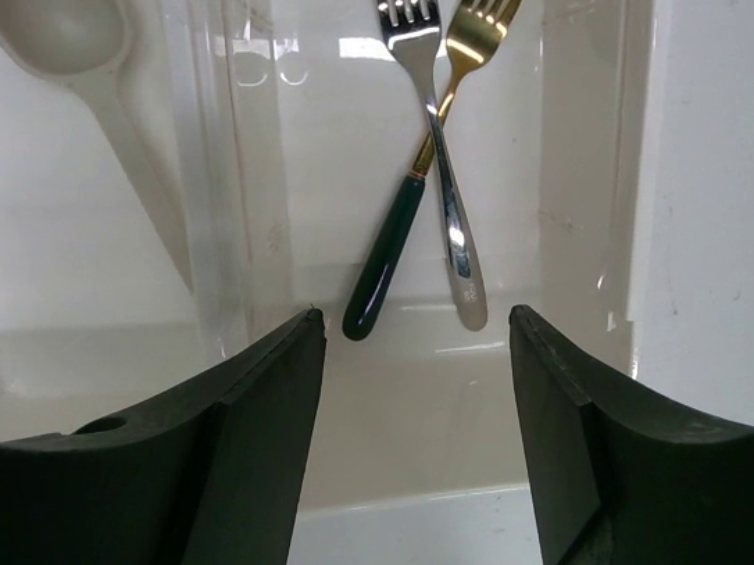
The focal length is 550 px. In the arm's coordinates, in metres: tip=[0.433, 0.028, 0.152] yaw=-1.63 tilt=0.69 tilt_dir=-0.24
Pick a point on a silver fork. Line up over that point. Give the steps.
Silver fork: pixel (410, 28)
Going straight down, the gripper lands at: (390, 245)
Offset right in the image ≈ 0.010 m
Offset up in the image ≈ 0.096 m
Image right, in the arm's axes = (cos(yaw), sin(yaw)) = (cos(-1.63), sin(-1.63)) = (-0.059, -0.998)
Image up, in the arm's axes = (-sin(yaw), cos(yaw)) = (0.998, -0.059)
Move = offset right · image right + offset up · image up = 0.010 · (-0.059, -0.998) + 0.096 · (0.998, -0.059) = (0.095, -0.016) m
Target = tip + move = (0.433, 0.028) + (0.095, -0.016) = (0.528, 0.012) m
Length of the move = √(0.095² + (-0.016)²) = 0.096 m
Already lined up (within 0.02 m)? 0.096 ≥ 0.02, so no
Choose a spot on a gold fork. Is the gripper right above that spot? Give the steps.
Gold fork: pixel (478, 29)
Going straight down, the gripper lands at: (390, 245)
Offset right in the image ≈ 0.040 m
Offset up in the image ≈ 0.096 m
Image right, in the arm's axes = (cos(yaw), sin(yaw)) = (cos(-1.63), sin(-1.63)) = (-0.059, -0.998)
Image up, in the arm's axes = (-sin(yaw), cos(yaw)) = (0.998, -0.059)
Move = offset right · image right + offset up · image up = 0.040 · (-0.059, -0.998) + 0.096 · (0.998, -0.059) = (0.093, -0.046) m
Target = tip + move = (0.433, 0.028) + (0.093, -0.046) = (0.526, -0.018) m
Length of the move = √(0.093² + (-0.046)²) = 0.104 m
Lined up (within 0.02 m)? 0.104 ≥ 0.02, so no
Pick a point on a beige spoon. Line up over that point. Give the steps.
Beige spoon: pixel (59, 9)
Going straight down, the gripper lands at: (390, 245)
Offset right in the image ≈ -0.130 m
Offset up in the image ≈ 0.101 m
Image right, in the arm's axes = (cos(yaw), sin(yaw)) = (cos(-1.63), sin(-1.63)) = (-0.059, -0.998)
Image up, in the arm's axes = (-sin(yaw), cos(yaw)) = (0.998, -0.059)
Move = offset right · image right + offset up · image up = -0.130 · (-0.059, -0.998) + 0.101 · (0.998, -0.059) = (0.108, 0.124) m
Target = tip + move = (0.433, 0.028) + (0.108, 0.124) = (0.541, 0.152) m
Length of the move = √(0.108² + 0.124²) = 0.164 m
Already lined up (within 0.02 m)? 0.164 ≥ 0.02, so no
